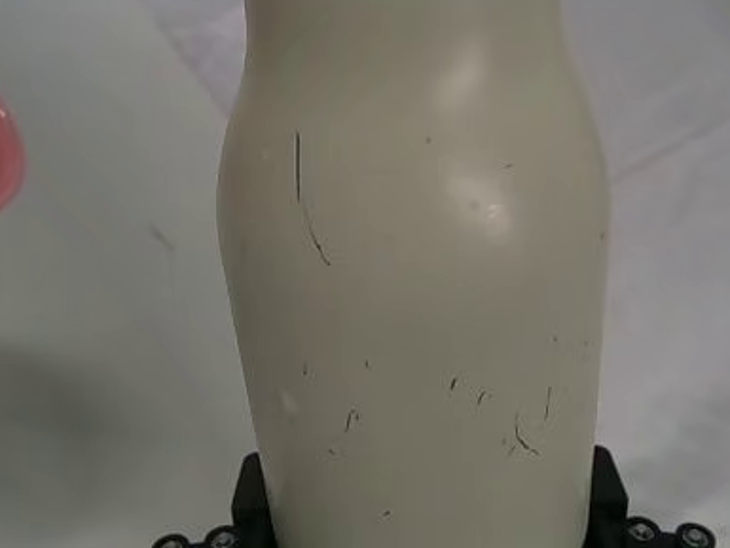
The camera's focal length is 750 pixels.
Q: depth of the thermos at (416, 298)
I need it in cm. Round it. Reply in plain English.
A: Estimated at 11 cm.
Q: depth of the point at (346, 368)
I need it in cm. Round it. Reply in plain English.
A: Estimated at 12 cm.
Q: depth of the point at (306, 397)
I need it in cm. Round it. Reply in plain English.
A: Estimated at 12 cm.
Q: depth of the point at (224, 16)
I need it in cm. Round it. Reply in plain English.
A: Estimated at 58 cm.
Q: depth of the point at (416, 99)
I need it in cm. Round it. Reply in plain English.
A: Estimated at 10 cm.
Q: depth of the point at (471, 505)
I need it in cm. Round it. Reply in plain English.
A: Estimated at 13 cm.
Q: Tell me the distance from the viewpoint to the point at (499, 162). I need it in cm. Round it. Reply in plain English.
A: Its depth is about 10 cm.
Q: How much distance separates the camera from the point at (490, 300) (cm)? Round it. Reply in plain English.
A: Roughly 11 cm.
